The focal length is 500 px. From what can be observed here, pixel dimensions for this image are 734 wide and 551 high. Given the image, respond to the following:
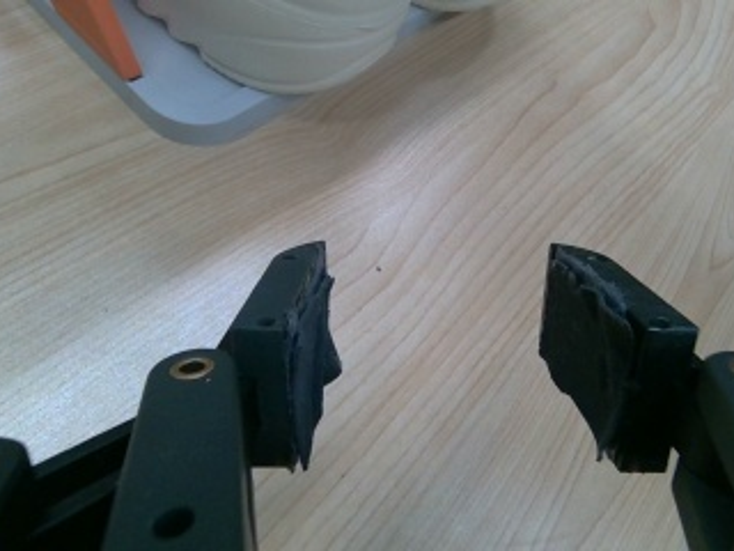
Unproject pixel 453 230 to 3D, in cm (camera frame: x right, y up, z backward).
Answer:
(3.7, 1.9, -21.0)

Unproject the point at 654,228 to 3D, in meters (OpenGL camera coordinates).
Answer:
(0.149, 0.024, -0.250)

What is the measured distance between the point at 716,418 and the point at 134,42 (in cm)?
21.1

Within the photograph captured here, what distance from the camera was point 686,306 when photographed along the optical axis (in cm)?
23.5

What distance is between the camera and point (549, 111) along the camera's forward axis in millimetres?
261

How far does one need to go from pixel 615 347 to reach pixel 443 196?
0.15m

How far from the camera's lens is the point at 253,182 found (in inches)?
7.52

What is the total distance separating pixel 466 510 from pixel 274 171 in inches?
5.58

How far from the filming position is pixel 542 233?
0.739ft

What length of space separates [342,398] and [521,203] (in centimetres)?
12.5

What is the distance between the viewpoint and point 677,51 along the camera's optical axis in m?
0.33

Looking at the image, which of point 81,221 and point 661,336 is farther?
point 81,221

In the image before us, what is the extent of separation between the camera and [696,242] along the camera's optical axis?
0.839ft

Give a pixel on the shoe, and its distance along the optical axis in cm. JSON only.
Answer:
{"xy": [278, 40], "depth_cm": 17.1}

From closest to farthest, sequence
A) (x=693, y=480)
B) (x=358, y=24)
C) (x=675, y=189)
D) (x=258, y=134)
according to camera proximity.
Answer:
(x=693, y=480)
(x=358, y=24)
(x=258, y=134)
(x=675, y=189)

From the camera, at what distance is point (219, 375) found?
70 mm

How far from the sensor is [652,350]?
7.1 centimetres

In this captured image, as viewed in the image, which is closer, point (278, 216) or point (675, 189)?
point (278, 216)
